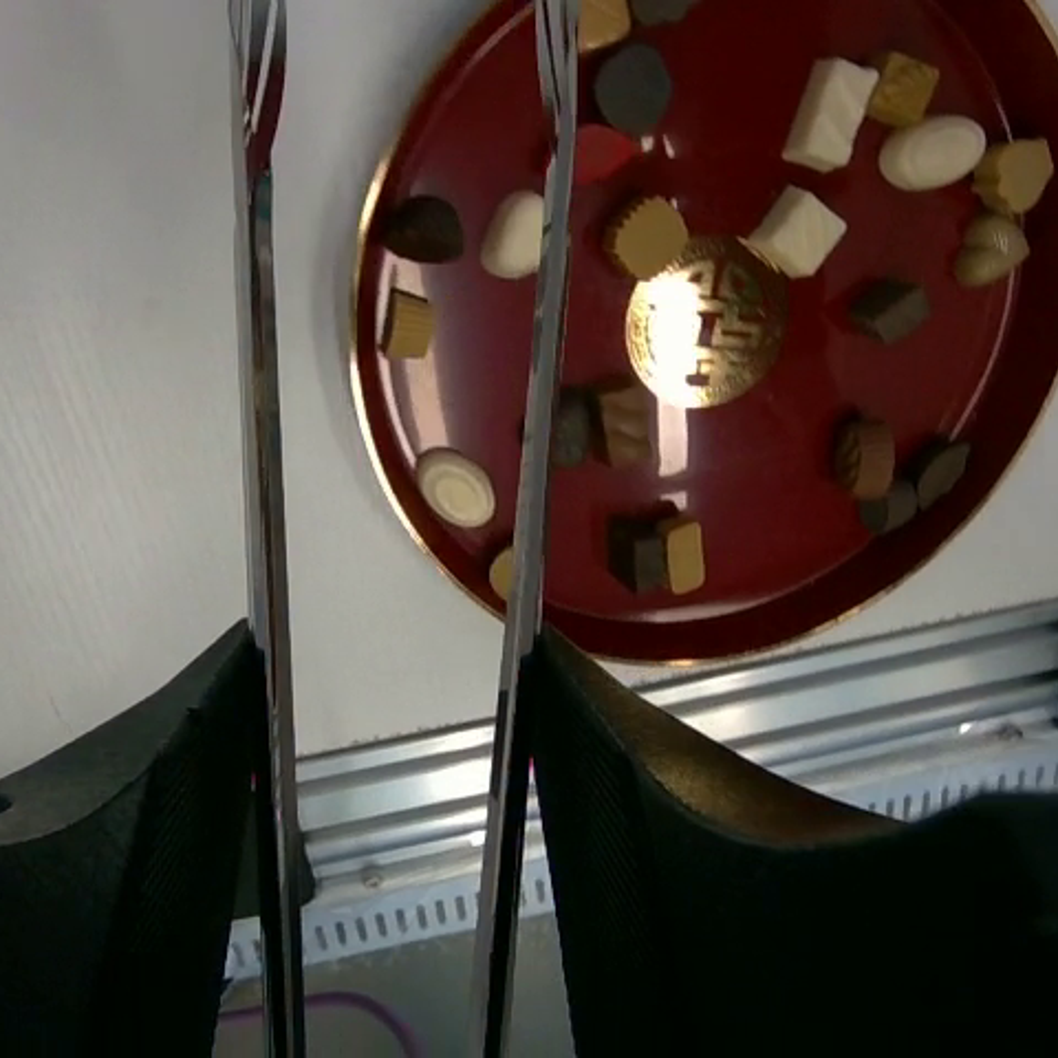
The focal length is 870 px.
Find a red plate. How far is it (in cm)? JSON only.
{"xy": [741, 463], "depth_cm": 38.5}
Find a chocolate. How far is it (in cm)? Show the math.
Pixel: (887, 314)
Endpoints: (890, 281), (890, 342)
Apparent size = 342 - 281 = 61 px
Physical size ≈ 2.6 cm
Distance = focal length · physical size / apparent size = 870 · 2.6 / 61 = 37.1 cm
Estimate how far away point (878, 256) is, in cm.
35.7
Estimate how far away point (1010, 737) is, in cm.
46.6
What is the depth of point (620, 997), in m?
0.08
